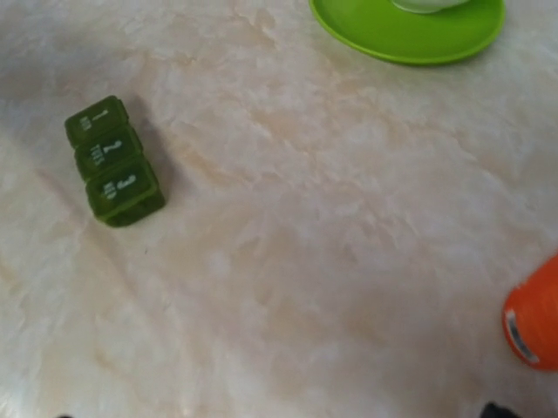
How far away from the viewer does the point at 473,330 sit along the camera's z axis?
21.9cm

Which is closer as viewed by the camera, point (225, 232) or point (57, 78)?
point (225, 232)

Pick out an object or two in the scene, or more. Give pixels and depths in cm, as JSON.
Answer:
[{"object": "containers", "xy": [114, 162], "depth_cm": 25.9}]

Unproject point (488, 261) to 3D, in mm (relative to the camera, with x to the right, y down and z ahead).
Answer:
(120, 29, 234)

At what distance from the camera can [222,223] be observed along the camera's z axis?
26.1cm

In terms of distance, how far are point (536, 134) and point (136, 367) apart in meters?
0.29

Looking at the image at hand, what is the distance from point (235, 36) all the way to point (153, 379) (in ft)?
0.83

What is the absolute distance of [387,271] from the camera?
238mm

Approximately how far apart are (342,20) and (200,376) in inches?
10.36

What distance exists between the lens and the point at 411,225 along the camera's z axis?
0.25 m

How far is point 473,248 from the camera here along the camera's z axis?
0.24 metres

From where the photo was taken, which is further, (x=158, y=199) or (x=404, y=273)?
(x=158, y=199)

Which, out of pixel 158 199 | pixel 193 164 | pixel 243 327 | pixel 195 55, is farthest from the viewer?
pixel 195 55

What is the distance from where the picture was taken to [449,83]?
0.959 feet

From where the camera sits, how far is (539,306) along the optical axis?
0.586ft

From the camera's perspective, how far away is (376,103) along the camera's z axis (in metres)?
0.29

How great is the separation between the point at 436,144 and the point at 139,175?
183 mm

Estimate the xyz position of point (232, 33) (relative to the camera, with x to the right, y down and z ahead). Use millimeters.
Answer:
(-33, -138, 334)
